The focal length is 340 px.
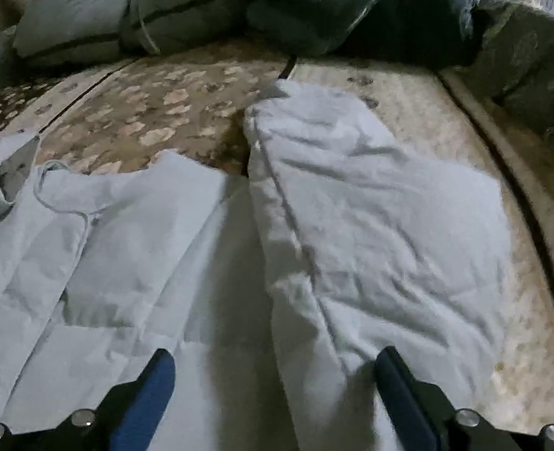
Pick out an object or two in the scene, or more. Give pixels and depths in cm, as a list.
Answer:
- flower-patterned bed (164, 121): 42.4 cm

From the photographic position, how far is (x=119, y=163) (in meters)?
0.355

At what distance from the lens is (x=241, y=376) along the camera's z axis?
0.152 meters

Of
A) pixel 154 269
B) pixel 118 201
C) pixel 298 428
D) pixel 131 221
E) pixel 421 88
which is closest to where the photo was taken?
pixel 298 428

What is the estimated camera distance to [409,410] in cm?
7.7

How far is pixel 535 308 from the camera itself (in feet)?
0.685

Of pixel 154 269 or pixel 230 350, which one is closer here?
pixel 230 350

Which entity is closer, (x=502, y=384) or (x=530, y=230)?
(x=502, y=384)

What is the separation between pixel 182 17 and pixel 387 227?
79.6 centimetres

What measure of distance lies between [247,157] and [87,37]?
2.478 ft

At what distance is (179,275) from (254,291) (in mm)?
47

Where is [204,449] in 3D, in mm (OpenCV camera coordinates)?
(-33, 100, 125)

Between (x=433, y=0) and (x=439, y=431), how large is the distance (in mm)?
737

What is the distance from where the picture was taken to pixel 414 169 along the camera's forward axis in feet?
0.644

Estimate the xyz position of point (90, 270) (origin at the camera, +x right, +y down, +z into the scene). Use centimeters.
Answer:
(-12.4, 2.7, 19.7)

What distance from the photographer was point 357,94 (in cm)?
49.2

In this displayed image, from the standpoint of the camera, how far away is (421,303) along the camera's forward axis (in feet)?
0.418

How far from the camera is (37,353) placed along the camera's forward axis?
15.3cm
